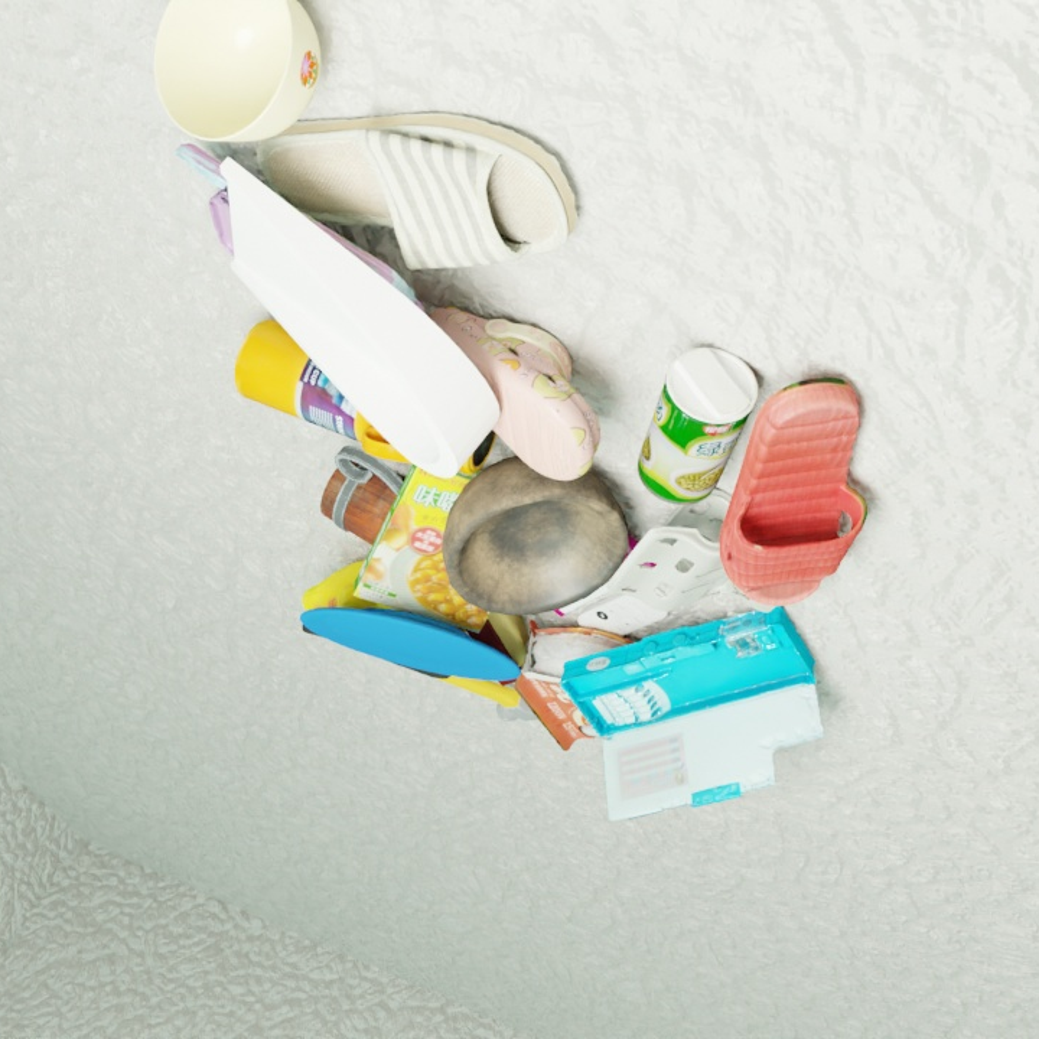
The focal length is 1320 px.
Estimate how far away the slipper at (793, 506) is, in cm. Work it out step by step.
Opposite edges: (837, 379), (767, 605)
True span parallel to the image plane ≈ 17.9 cm
Span in pixels = √((837 − 767)² + (605 − 379)²) = 237 px
Depth = focal length × true span ÷ span in pixels = 1320 × 17.9 ÷ 237 = 99.7 cm
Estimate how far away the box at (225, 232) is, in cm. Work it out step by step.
Opposite edges: (177, 150), (419, 303)
True span parallel to the image plane ≈ 22.4 cm
Span in pixels = √((419 − 177)² + (303 − 150)²) = 286 px
Depth = focal length × true span ÷ span in pixels = 1320 × 22.4 ÷ 286 = 103.4 cm
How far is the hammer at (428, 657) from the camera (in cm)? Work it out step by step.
Opposite edges: (302, 613), (520, 694)
True span parallel to the image plane ≈ 25.9 cm
Span in pixels = √((520 − 302)² + (694 − 613)²) = 233 px
Depth = focal length × true span ÷ span in pixels = 1320 × 25.9 ÷ 233 = 146.7 cm
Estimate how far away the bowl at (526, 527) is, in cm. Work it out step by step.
Opposite edges: (443, 536), (632, 536)
True span parallel to the image plane ≈ 16.5 cm
Span in pixels = 632 − 443 = 189 px
Depth = focal length × true span ÷ span in pixels = 1320 × 16.5 ÷ 189 = 115.2 cm
